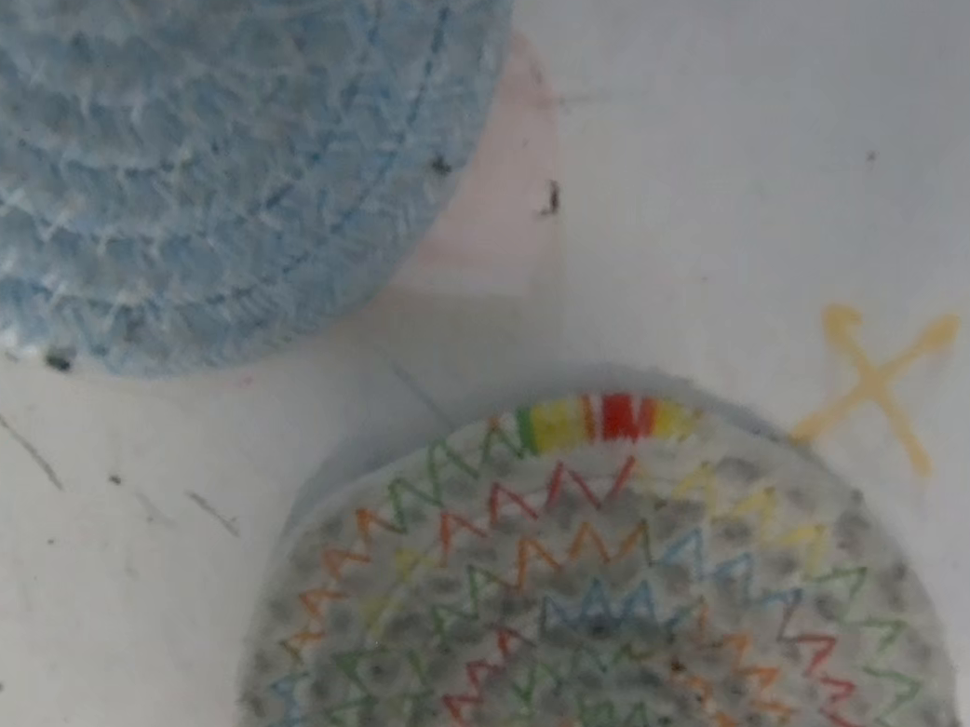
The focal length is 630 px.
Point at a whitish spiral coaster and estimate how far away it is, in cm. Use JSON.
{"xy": [608, 590], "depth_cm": 8.9}
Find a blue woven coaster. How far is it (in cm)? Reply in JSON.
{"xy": [124, 97], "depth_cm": 7.9}
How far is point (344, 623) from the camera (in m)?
0.092
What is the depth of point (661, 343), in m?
0.088
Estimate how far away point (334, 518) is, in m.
0.092
